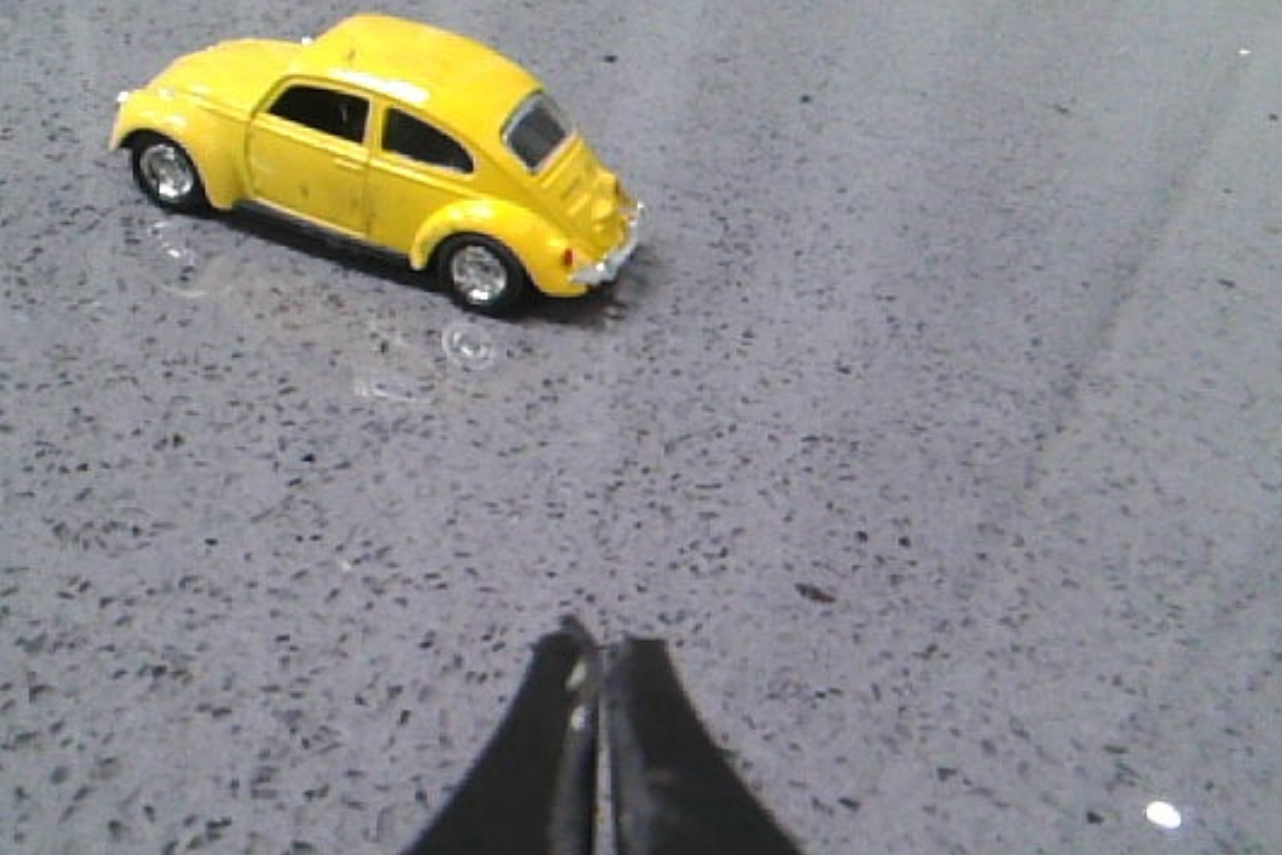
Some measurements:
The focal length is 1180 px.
The yellow beetle: how wide? [mm] Roughly is fine. Number only.
Answer: 46
What depth would a depth sensor at the camera report for the yellow beetle? [mm] Roughly is fine. Number only.
Answer: 225
Whats the length of the yellow beetle
[mm] Roughly is fine. Number only.
Answer: 101
